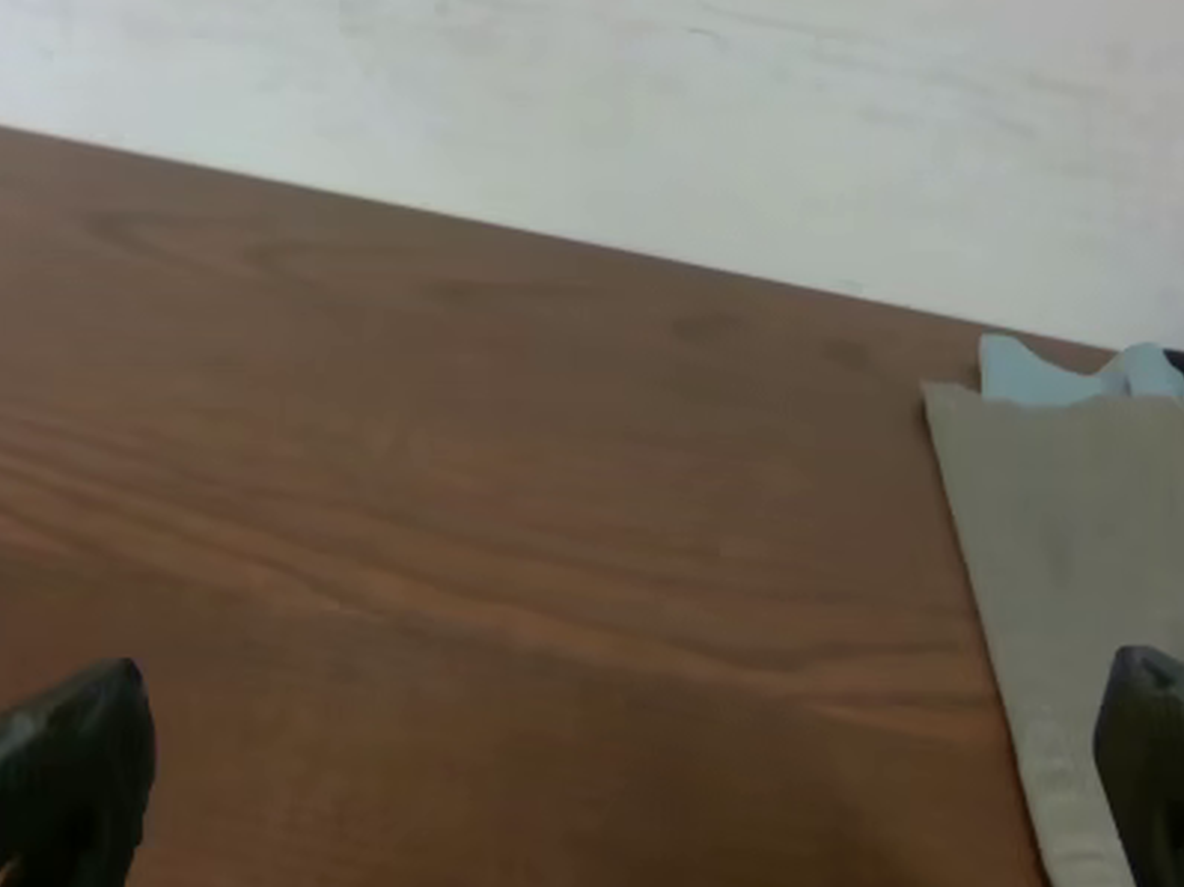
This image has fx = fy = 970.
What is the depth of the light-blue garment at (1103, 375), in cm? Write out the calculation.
Real size ~ 10.5 cm
Edges: (984, 368), (1183, 380)
Apparent size = sqrt((1183 - 984)**2 + (380 - 368)**2) = 199 px
Depth = focal length * real size / apparent size = 970 * 10.5 / 199 = 51.2 cm
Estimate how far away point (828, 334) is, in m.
0.564
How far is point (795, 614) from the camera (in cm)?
35.8
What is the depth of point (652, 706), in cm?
31.0
